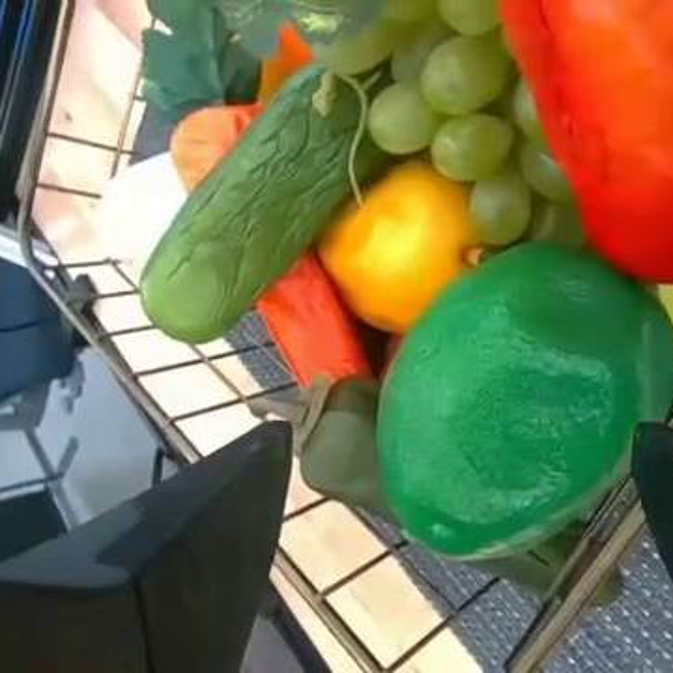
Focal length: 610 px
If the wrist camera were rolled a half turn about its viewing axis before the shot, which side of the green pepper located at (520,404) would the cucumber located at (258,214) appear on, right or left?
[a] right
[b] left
a
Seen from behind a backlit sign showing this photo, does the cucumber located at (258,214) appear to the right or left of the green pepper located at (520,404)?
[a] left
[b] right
b
